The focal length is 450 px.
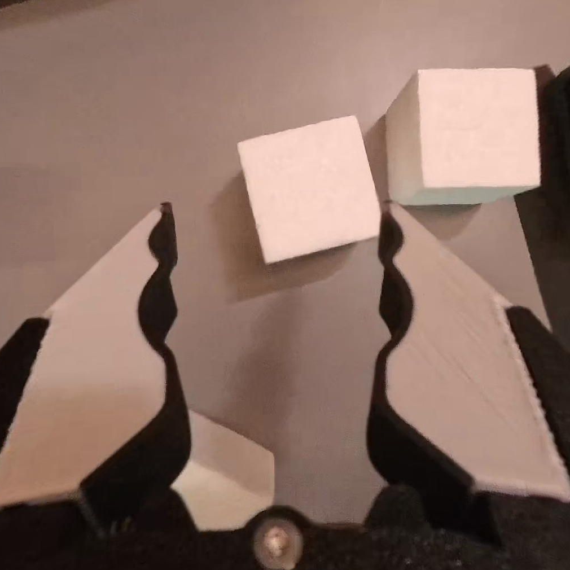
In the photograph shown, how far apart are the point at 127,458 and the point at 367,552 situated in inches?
1.37

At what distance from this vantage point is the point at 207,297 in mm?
225

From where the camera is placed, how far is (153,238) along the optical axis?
0.115 m

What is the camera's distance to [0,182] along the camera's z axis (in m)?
0.218

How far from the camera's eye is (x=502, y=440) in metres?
0.070

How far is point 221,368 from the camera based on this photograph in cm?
22.6

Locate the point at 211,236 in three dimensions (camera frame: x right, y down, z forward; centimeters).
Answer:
(-3.6, -2.5, 22.4)

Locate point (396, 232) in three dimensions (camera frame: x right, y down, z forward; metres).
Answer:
(0.029, -0.014, 0.120)

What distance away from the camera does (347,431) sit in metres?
0.230

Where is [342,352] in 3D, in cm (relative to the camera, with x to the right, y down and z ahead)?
(2.8, 3.2, 22.9)

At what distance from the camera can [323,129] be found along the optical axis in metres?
0.176

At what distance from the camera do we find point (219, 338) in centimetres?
22.6

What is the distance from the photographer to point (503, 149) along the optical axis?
7.06 inches
